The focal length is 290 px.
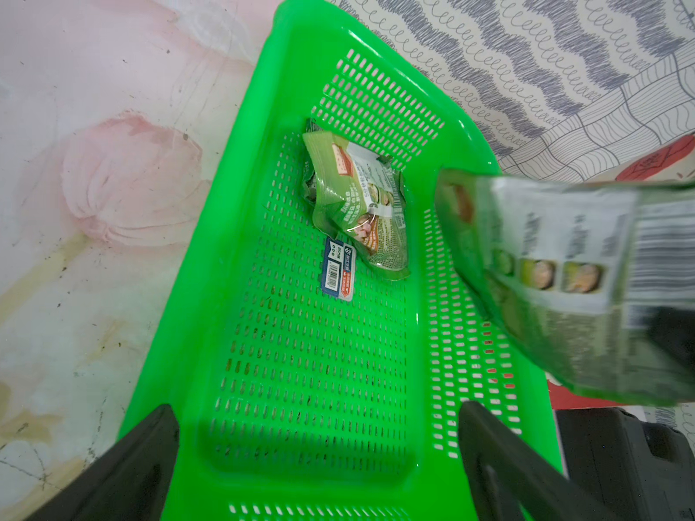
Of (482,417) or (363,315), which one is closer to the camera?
(482,417)

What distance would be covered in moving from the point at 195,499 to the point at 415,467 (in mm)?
178

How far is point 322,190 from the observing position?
0.718ft

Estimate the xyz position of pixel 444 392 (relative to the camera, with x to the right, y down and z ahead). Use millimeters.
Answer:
(85, 111, 275)

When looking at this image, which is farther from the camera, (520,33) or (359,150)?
(520,33)

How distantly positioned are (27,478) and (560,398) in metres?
0.463

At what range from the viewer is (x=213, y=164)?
23.9cm

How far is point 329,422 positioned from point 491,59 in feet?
1.721

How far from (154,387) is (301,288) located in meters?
0.157

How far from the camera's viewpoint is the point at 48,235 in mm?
160

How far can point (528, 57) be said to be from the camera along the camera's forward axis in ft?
1.513

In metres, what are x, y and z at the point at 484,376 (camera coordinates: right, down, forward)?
(0.112, 0.091, 0.259)

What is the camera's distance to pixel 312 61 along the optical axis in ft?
0.826

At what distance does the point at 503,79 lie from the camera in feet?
1.606

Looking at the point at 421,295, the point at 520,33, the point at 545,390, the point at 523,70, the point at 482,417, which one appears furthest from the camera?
the point at 523,70

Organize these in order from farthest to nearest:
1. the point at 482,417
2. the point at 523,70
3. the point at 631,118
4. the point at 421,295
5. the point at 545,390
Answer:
the point at 631,118 → the point at 523,70 → the point at 421,295 → the point at 545,390 → the point at 482,417

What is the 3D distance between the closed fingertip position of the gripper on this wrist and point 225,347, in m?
0.129

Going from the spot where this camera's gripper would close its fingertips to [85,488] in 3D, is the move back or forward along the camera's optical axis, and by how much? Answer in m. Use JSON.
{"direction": "back", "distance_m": 0.037}

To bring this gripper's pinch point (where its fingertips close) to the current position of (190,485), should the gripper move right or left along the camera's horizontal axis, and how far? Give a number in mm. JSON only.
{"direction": "left", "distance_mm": 79}

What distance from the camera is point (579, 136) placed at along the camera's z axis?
56.7cm

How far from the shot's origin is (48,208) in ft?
0.535

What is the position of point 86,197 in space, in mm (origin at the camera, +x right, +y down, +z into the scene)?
(-174, -39, 177)

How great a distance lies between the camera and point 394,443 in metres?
0.256

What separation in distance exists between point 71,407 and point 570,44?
0.660 metres

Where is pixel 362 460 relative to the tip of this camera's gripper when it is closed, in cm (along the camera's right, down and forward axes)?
(2.1, 9.8, 13.8)

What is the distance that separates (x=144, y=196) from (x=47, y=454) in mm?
151

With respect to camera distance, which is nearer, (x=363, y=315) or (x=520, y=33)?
(x=363, y=315)
